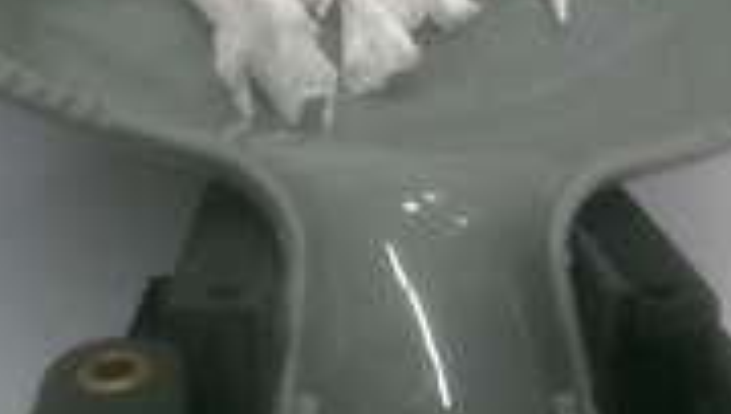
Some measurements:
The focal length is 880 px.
1. Not the pixel distance, the real one: how far is the spot at pixel (603, 172) from the spot at pixel (505, 278) in centimeters?
1.5
2. Where along the depth axis is the spot at pixel (448, 330), counting from the camera in centimeters?
8.6
3. Determine the distance from the spot at pixel (477, 347) to the spot at pixel (294, 363). (in centimeters)
1.8
4. Please verify whether the lens is less than 20 cm from the spot at pixel (144, 347). Reply YES or NO.
YES
5. How far is the spot at pixel (603, 172) from where the picture was taken in centimeters?
9.3
6. What is the depth value of the spot at pixel (294, 363) in centimeters?
8.1
7. Tell me the distance from the viewpoint to the spot at pixel (505, 278). (in centimeters)
9.0
